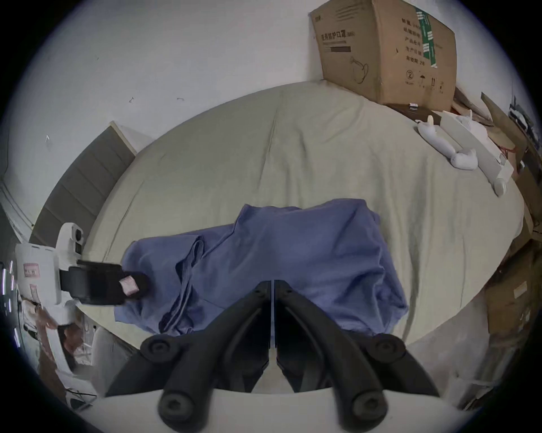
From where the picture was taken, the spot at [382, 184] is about 22 centimeters away.
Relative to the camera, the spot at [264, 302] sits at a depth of 8 centimeters.
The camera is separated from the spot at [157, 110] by 76 centimeters.
